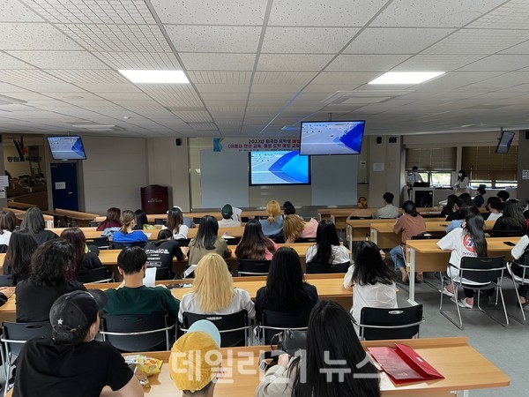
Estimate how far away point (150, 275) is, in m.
3.194
